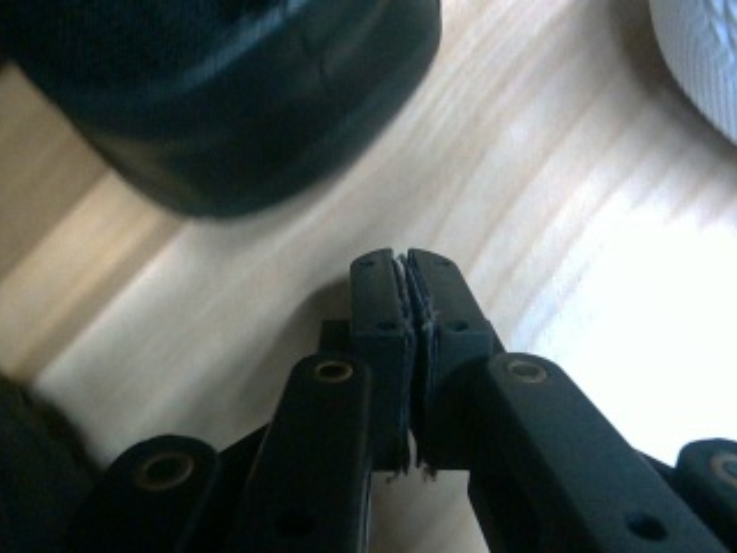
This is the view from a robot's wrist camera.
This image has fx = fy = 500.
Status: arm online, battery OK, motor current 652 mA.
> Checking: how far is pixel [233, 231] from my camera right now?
Depth: 12.7cm.
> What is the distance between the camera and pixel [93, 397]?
12.2cm.
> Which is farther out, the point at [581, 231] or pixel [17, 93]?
Pixel [17, 93].
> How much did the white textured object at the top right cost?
I can't tell its price from the photo.
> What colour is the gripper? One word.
Black
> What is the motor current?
The motor current is 652 mA.
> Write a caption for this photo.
A closed robot gripper points over a pale wooden surface with a few objects around it.
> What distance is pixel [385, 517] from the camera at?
About 10.7cm from the camera.
